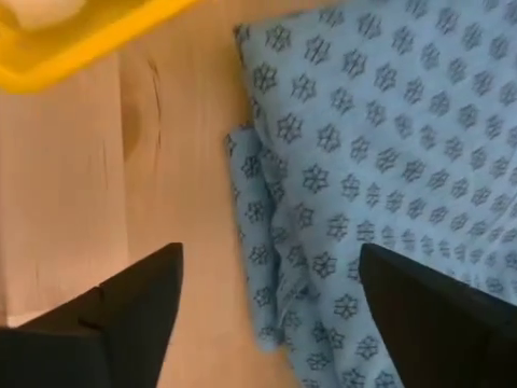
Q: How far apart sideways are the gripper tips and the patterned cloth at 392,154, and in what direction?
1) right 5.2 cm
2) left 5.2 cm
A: 1
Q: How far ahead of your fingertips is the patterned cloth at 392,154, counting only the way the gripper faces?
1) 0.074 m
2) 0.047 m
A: 2
